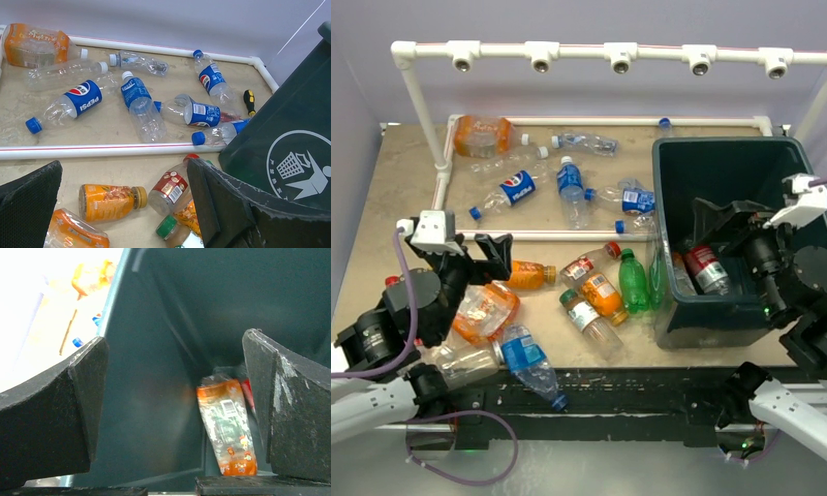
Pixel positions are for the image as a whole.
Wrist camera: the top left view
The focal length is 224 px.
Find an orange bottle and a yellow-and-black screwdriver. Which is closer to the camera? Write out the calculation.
Orange bottle: pixel (109, 201), depth ≈ 36.8 cm
Yellow-and-black screwdriver: pixel (249, 98), depth ≈ 70.5 cm
Compare the depths: 36.8 < 70.5
Answer: orange bottle
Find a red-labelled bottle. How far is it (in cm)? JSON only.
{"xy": [169, 188], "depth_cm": 41.7}
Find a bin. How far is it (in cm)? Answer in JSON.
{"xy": [311, 129], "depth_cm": 32.2}
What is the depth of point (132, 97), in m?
0.538
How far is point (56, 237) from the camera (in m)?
0.316
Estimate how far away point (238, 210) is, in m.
0.079
